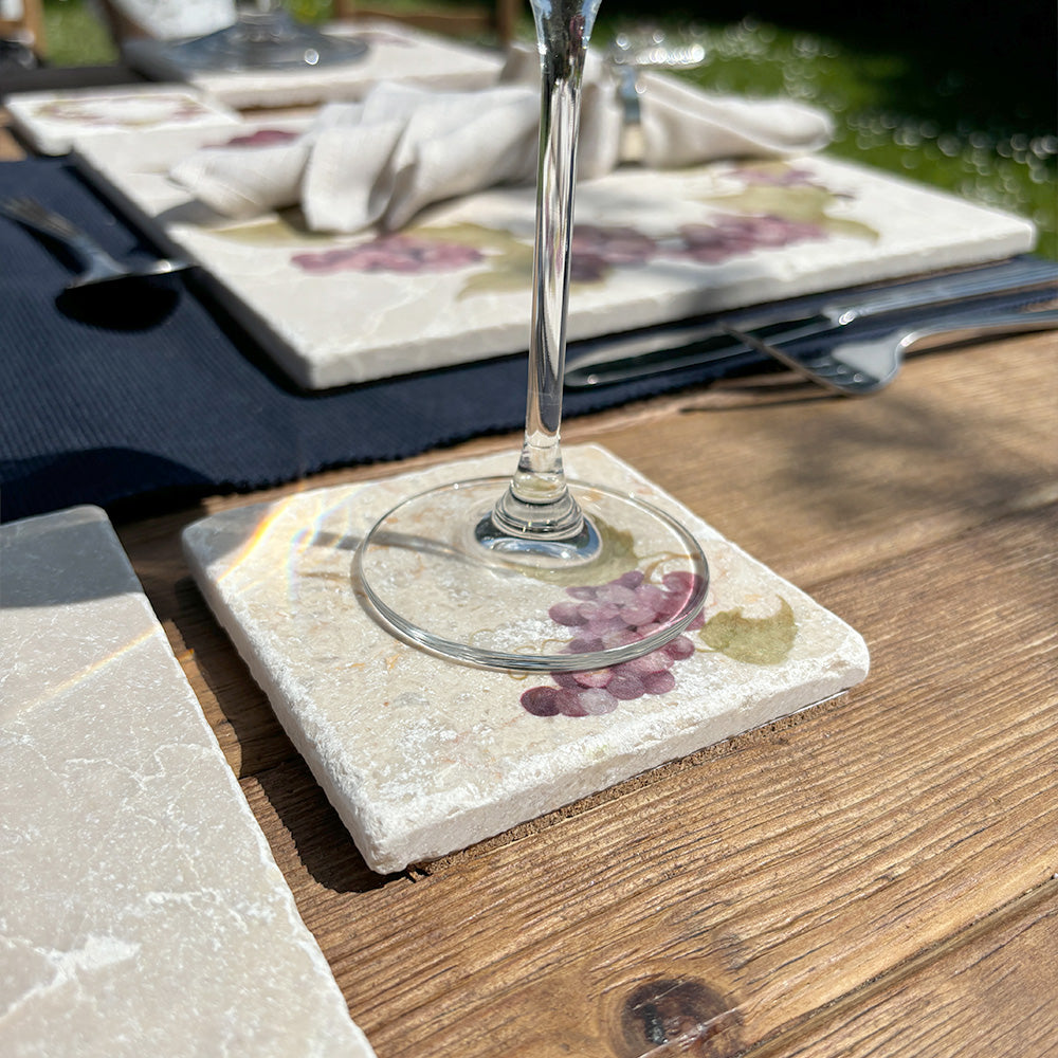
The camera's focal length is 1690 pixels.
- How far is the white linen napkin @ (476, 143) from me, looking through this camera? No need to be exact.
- about 21 in
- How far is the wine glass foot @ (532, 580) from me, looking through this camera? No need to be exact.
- about 13 in
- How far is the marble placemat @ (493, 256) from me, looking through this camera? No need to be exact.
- about 19 in
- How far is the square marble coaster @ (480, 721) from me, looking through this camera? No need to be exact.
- about 12 in
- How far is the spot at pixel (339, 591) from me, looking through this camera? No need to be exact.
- about 13 in
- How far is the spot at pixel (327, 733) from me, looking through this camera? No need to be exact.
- about 12 in
